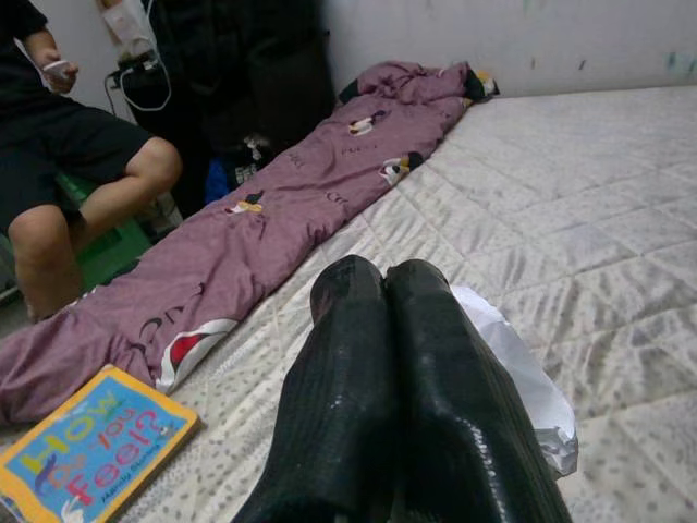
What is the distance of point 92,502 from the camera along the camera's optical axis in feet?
1.434

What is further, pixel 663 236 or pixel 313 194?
pixel 313 194

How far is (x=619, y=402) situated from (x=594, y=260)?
0.224 meters

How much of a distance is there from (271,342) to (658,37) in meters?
1.086

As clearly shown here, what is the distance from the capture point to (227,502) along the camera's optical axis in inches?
16.30

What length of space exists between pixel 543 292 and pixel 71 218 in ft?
3.502

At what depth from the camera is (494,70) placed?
1.225 meters

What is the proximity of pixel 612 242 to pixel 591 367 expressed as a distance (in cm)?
23.2

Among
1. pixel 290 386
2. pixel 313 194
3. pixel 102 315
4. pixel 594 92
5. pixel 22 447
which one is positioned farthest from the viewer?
pixel 594 92

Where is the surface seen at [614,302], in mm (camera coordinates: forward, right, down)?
(505, 308, 50)

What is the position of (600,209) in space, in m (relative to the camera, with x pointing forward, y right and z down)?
(0.668, 0.385, -0.074)

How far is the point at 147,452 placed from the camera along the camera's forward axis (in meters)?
0.471

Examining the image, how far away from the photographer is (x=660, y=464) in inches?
13.87

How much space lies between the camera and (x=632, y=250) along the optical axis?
1.879 ft

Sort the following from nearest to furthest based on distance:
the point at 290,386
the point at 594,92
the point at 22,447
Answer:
the point at 290,386 < the point at 22,447 < the point at 594,92

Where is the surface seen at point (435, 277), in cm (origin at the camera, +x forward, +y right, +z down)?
(9.0, 1.8, 0.4)

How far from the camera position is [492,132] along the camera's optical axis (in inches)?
40.47

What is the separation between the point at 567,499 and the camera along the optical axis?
346mm

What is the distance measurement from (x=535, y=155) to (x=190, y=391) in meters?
0.753

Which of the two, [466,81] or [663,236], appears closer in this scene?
[663,236]

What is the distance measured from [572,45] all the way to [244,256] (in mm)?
967

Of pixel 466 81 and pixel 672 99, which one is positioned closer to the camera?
pixel 672 99

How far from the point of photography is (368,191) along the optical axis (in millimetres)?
887
